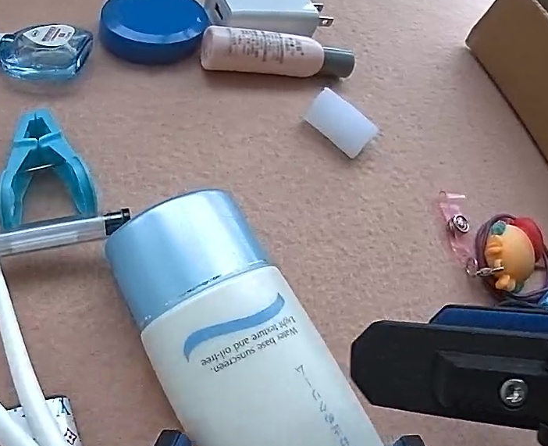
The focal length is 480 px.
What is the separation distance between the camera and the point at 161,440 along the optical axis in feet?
0.339

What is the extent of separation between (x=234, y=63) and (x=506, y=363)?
0.166 m

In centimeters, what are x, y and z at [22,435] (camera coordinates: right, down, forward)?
(-6.0, 4.6, 9.2)

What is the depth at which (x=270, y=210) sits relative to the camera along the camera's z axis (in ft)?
0.578

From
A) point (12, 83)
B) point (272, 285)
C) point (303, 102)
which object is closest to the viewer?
point (272, 285)

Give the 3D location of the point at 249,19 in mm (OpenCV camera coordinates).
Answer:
(-12, -94, 208)

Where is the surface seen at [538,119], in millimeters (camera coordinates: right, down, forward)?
(161, -71, 262)

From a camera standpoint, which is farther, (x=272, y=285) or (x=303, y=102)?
(x=303, y=102)

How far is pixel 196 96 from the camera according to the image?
197 mm

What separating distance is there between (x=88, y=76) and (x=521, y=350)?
18.5 centimetres

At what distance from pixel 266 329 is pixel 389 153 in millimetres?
125

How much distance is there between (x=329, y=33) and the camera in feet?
0.834

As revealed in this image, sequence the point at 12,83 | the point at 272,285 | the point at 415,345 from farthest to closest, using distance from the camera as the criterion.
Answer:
the point at 12,83 > the point at 272,285 > the point at 415,345

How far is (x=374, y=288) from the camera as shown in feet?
0.565

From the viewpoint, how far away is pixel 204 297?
120 mm

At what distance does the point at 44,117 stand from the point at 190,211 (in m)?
0.074

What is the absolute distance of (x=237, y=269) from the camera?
12.6cm

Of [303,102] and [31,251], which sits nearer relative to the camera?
[31,251]

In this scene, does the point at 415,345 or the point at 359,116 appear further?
the point at 359,116

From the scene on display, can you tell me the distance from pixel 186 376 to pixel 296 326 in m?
0.032

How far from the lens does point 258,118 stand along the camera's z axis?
0.200 meters

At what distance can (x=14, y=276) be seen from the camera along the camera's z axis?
0.135 metres

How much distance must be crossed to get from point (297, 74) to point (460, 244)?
106 mm
